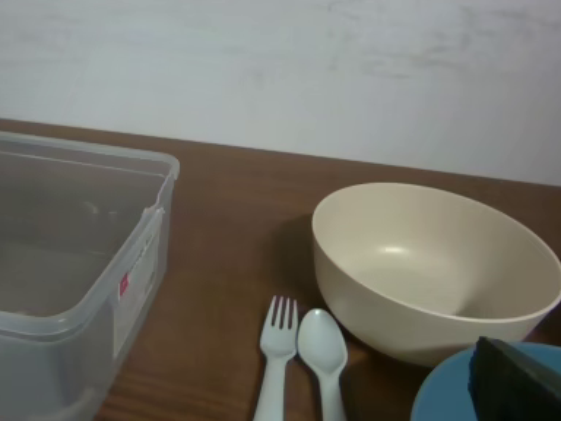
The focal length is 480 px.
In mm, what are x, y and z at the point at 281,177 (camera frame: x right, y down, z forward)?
(-1, -39, 567)

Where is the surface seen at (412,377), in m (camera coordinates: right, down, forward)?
(0.084, 0.109, 0.325)

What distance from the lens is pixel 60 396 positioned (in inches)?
8.66

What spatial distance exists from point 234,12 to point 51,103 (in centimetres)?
28.6

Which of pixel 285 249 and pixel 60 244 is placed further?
pixel 285 249

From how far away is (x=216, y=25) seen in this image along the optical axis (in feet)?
1.826

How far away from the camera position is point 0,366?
208 mm

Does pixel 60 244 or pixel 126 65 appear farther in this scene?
pixel 126 65

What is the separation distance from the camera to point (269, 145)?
0.630 meters

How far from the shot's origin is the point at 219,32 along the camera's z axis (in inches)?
22.05

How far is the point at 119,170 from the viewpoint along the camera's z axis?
13.43 inches

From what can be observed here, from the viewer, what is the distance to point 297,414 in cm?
28.8

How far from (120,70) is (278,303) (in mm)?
395

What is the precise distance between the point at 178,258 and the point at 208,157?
217 mm

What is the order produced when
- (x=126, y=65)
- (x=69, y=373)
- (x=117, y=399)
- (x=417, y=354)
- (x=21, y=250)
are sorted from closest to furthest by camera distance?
(x=69, y=373), (x=117, y=399), (x=417, y=354), (x=21, y=250), (x=126, y=65)

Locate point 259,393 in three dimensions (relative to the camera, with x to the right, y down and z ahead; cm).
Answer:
(-1.4, 11.3, 29.8)

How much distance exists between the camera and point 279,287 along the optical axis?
1.286ft

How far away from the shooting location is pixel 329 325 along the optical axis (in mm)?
339

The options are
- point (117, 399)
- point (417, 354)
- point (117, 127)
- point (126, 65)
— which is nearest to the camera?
point (117, 399)

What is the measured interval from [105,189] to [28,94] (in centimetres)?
37.0

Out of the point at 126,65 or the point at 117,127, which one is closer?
the point at 126,65

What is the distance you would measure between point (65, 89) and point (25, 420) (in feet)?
1.605

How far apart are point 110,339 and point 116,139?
16.72 inches
